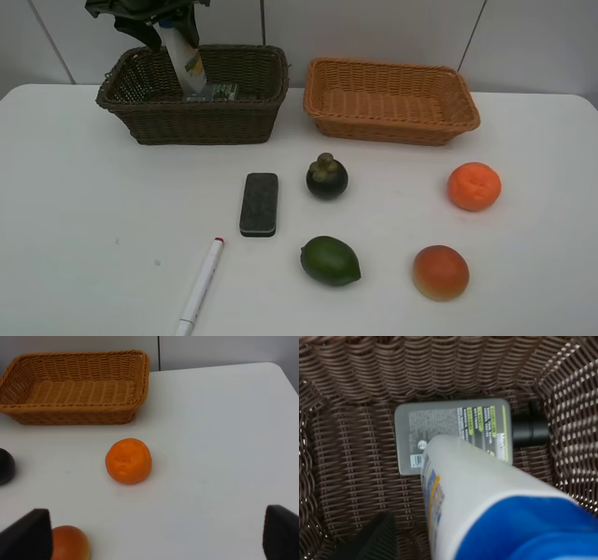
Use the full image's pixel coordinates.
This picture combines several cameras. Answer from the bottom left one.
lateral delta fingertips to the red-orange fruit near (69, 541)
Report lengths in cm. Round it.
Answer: left 10 centimetres
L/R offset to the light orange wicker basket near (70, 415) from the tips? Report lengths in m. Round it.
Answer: left 0.15 metres
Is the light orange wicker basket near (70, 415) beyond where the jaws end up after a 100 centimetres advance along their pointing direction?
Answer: nope
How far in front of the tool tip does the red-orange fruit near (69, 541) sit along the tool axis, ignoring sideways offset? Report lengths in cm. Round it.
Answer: ~17 centimetres
